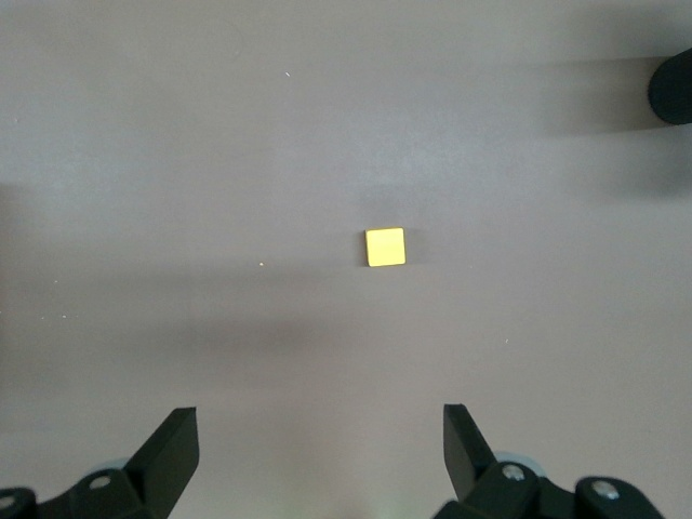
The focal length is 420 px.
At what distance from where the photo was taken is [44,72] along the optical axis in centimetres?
58.6

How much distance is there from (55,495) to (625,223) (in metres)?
0.994

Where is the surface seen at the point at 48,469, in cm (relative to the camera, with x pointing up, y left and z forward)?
(-33.8, 48.6, 67.1)

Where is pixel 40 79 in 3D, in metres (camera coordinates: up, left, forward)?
(0.258, 0.436, 0.587)

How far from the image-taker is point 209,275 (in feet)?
2.059

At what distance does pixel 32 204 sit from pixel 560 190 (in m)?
0.778

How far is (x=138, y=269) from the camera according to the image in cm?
62.6

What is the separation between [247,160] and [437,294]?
0.344 m

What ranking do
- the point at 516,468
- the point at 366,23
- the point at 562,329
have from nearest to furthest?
1. the point at 516,468
2. the point at 366,23
3. the point at 562,329

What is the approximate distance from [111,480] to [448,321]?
0.575 metres

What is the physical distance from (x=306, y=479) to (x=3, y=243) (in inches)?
23.22

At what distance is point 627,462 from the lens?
2.199 feet

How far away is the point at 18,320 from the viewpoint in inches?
25.05

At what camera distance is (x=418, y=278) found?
0.629 m

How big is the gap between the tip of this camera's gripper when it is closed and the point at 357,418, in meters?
0.531

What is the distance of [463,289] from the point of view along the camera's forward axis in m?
0.631

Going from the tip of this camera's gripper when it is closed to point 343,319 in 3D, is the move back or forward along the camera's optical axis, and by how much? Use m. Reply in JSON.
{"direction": "forward", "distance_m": 0.474}

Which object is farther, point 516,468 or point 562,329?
point 562,329

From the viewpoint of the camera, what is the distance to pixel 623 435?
0.664m

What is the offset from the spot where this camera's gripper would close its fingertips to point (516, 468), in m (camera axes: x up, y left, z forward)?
(0.008, -0.052, -0.061)

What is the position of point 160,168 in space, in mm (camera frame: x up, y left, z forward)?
(135, 273, 605)

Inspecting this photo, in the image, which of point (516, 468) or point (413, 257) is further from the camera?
point (413, 257)

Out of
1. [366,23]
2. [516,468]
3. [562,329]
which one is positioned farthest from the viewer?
[562,329]

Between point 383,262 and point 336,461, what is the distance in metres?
0.339

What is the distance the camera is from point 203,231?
618mm

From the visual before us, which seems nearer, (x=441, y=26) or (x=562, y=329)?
(x=441, y=26)

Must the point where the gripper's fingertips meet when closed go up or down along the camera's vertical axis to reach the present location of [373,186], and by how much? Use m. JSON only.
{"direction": "up", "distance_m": 0.168}
